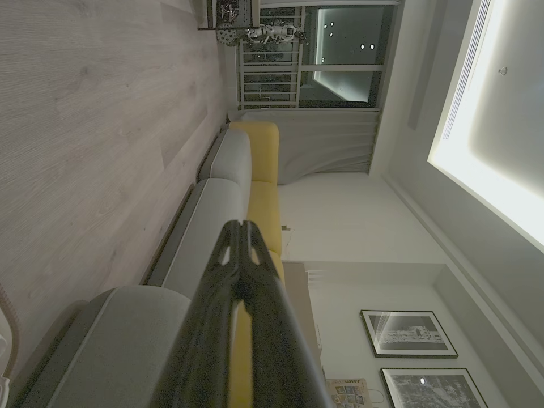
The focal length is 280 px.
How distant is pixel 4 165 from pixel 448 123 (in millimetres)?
3569

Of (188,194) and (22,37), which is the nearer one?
(22,37)

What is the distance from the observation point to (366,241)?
114.23 inches

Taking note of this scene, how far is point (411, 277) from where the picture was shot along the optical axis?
2.765 metres

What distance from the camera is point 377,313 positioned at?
99.57 inches

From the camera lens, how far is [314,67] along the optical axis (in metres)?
3.759

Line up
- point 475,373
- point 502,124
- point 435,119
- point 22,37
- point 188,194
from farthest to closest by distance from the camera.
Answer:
point 435,119
point 502,124
point 475,373
point 188,194
point 22,37

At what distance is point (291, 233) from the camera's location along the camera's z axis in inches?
115.72

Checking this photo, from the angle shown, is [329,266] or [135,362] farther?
[329,266]

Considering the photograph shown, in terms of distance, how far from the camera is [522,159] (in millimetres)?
2301

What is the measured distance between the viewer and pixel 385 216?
3.342 metres

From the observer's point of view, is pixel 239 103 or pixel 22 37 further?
pixel 239 103

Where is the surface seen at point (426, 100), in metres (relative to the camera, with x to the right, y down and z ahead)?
(1.828, -1.236, 3.359)

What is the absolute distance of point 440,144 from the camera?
312.0 cm

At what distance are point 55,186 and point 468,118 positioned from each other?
3605 mm

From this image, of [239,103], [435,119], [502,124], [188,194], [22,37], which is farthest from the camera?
[239,103]

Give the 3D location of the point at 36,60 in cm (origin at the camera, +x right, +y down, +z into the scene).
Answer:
(-51.9, -31.6, 54.0)

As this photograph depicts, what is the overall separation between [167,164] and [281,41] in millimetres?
2418

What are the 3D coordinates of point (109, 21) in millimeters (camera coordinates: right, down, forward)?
(-524, -589, 812)

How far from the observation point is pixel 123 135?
0.945 metres

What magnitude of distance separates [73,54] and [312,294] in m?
2.488

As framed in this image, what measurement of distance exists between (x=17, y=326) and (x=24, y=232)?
10.35 inches

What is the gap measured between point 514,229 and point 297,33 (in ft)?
9.085
